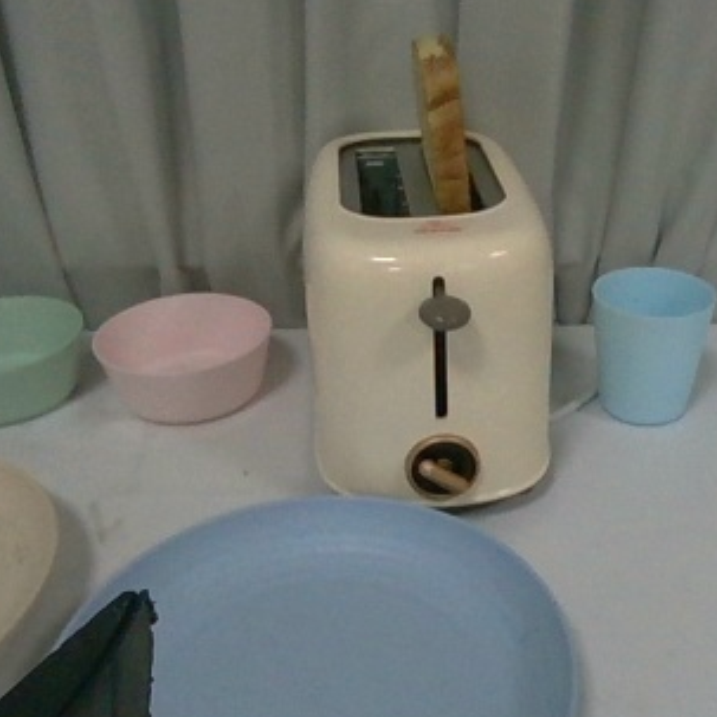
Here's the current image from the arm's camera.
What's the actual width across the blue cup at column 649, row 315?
66 millimetres
